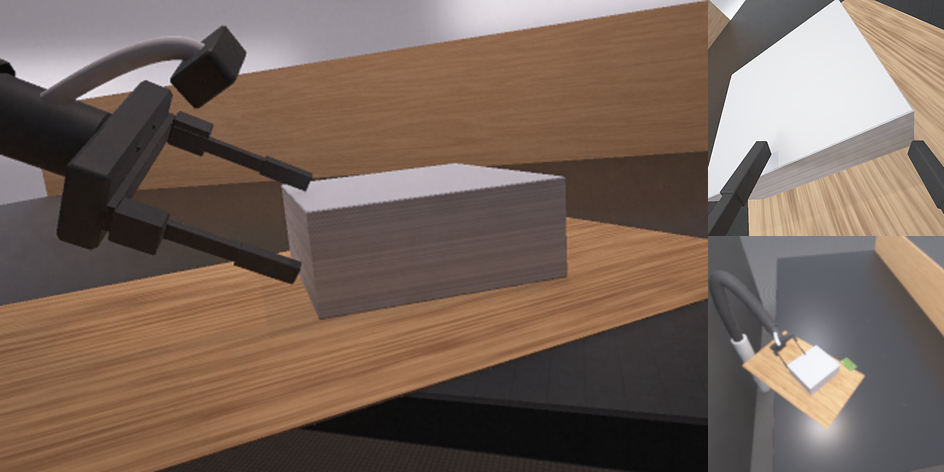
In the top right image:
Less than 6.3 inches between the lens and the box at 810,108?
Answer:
yes
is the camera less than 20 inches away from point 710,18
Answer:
no
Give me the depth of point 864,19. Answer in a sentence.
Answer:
The camera is 10.3 inches from point 864,19.
